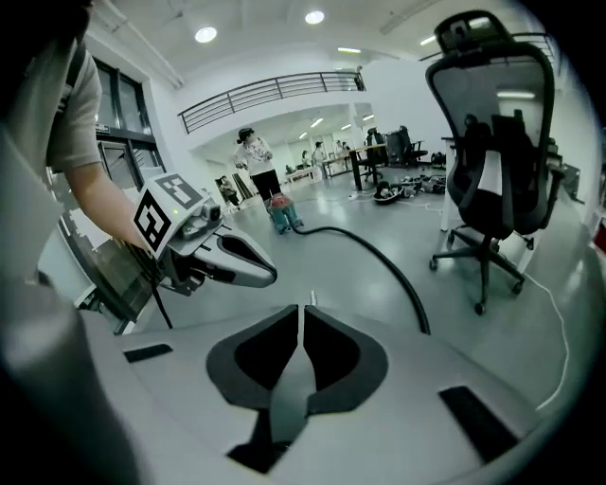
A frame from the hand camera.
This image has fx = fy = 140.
The distance between the camera and the person at <255, 160> comes out to 2.14 metres.
The distance between the camera and the vacuum cleaner at <281, 217> comes out to 1.80 metres.
The distance between the camera and the hose at <386, 261> comes out to 0.89 metres.
The distance between the camera and the surface at <401, 219> comes out to 1.29 metres.
The distance between the camera and the surface at <352, 306> comes out to 0.74 metres.
